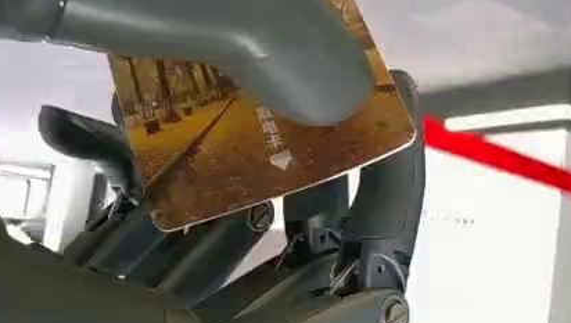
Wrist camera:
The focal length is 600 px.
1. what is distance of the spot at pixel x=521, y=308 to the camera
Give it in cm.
281.6cm
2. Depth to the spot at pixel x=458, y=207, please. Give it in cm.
327.9cm
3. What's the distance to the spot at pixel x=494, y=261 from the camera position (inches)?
118.4in
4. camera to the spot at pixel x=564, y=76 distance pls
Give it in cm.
282.6cm
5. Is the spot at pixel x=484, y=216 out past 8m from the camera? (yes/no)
No
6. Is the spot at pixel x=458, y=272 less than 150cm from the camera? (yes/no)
No
